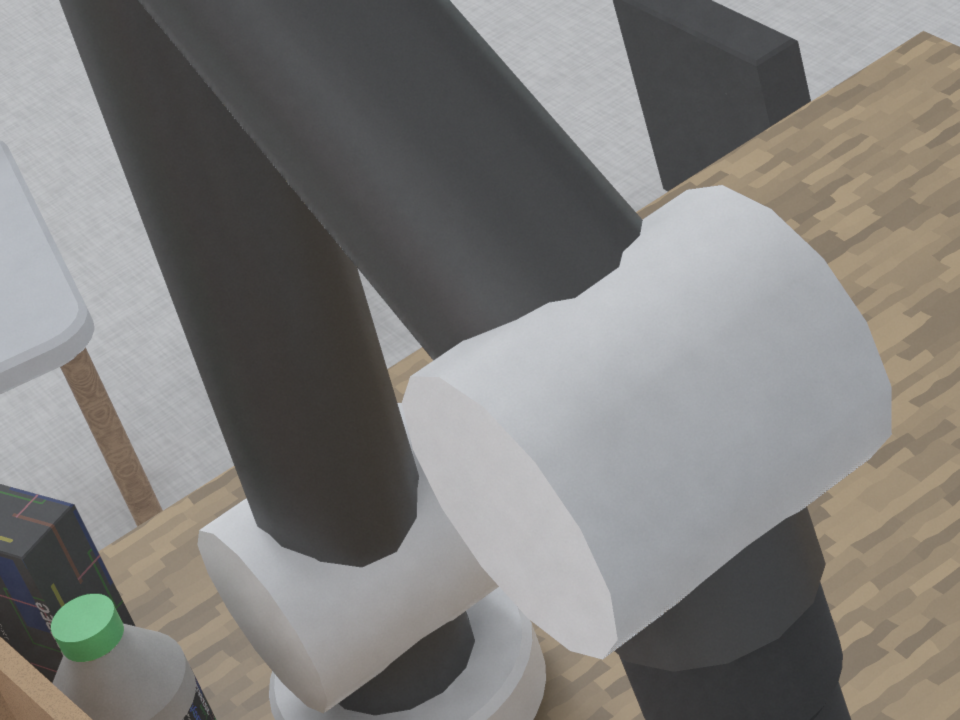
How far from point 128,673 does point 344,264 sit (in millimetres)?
230

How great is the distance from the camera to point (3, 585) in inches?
43.84

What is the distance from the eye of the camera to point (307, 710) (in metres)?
1.142

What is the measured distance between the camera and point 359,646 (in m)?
1.067

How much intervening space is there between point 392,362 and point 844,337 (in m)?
2.009

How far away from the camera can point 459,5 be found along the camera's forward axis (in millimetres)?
3295

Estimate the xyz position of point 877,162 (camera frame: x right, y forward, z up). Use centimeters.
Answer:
(23.9, 142.6, 11.9)

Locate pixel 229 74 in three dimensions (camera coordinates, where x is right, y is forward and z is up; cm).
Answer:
(-8.0, 75.8, 9.1)

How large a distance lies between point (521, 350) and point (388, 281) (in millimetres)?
66

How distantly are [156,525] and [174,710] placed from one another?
271 mm

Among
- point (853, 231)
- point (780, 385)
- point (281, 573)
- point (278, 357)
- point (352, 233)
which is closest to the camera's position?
point (780, 385)

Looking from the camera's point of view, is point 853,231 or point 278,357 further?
point 853,231

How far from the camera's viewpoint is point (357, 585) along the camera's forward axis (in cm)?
106.1

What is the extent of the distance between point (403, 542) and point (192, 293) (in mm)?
181

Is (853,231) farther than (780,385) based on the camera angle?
Yes

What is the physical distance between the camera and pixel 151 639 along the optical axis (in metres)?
1.091

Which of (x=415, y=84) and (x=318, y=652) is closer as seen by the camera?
(x=415, y=84)

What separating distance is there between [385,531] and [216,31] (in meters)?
0.355

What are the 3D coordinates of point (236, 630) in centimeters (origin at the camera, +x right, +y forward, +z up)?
(-12.9, 125.3, -14.3)

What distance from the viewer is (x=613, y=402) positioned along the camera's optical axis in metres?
0.673

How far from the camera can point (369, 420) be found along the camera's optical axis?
3.341 feet

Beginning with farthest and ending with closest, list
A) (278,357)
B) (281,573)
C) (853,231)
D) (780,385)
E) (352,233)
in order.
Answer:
(853,231) > (281,573) > (278,357) > (352,233) > (780,385)

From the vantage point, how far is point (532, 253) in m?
0.707
